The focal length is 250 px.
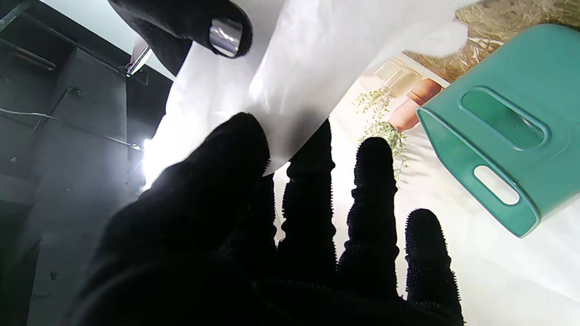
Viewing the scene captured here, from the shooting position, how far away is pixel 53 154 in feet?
7.559

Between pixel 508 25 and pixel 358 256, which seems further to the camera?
pixel 508 25

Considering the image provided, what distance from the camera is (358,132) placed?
77.8cm

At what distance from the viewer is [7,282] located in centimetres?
171.3

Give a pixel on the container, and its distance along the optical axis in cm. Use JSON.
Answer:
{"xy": [507, 131], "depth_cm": 21.7}

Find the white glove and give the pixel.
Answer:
(294, 67)

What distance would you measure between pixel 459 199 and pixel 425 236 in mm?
518

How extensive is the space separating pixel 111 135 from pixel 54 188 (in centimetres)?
81.0

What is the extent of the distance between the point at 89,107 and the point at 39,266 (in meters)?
1.724

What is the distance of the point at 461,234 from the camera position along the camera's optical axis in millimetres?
522

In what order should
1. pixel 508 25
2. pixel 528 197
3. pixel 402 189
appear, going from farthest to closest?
pixel 402 189 > pixel 508 25 > pixel 528 197

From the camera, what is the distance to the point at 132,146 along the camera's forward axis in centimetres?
284.1

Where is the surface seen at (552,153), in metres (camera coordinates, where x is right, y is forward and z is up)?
(0.210, 0.197, 0.011)

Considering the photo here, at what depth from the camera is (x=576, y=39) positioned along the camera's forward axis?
21.8cm

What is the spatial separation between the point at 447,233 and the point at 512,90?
0.402 metres

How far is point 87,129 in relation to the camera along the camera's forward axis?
8.639ft

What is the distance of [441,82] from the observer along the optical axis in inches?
24.76

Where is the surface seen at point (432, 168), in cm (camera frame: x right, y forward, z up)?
(33.7, 59.9, -0.3)

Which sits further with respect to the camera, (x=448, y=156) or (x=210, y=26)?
(x=448, y=156)
